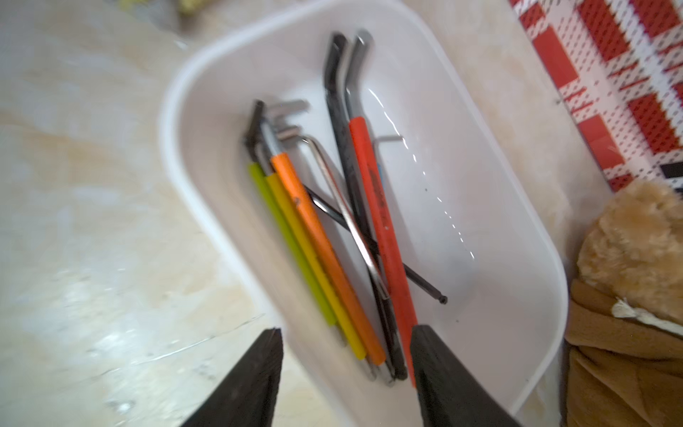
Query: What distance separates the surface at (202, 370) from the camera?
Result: about 156 millimeters
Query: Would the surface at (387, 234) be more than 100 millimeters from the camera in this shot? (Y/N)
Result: Y
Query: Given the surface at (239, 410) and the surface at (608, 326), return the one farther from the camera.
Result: the surface at (608, 326)
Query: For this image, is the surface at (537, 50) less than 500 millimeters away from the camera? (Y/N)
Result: Y
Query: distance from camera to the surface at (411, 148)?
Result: about 210 millimeters
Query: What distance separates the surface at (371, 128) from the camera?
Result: about 204 millimeters
